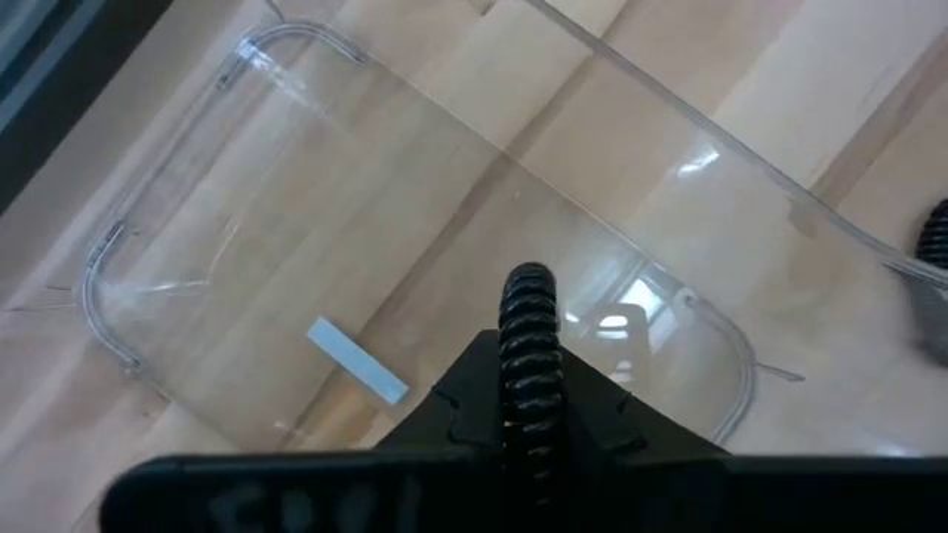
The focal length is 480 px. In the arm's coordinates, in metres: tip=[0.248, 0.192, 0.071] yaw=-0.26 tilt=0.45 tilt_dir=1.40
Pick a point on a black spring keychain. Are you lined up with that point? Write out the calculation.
Black spring keychain: at (529, 333)
Spot straight below the gripper: (515, 342)
Gap right in the image ≈ 0.001 m
Gap up in the image ≈ 0.005 m
Image right, in the arm's axes = (cos(yaw), sin(yaw)) = (cos(-0.26), sin(-0.26)) = (0.966, -0.257)
Image up, in the arm's axes = (-sin(yaw), cos(yaw)) = (0.257, 0.966)
Move = gap right · image right + gap up · image up = 0.001 · (0.966, -0.257) + 0.005 · (0.257, 0.966) = (0.002, 0.005) m
Goal = tip + move = (0.248, 0.192) + (0.002, 0.005) = (0.250, 0.197) m
Distance to move = √(0.002² + 0.005²) = 0.005 m
Lined up (within 0.02 m)? 0.005 < 0.02, so yes
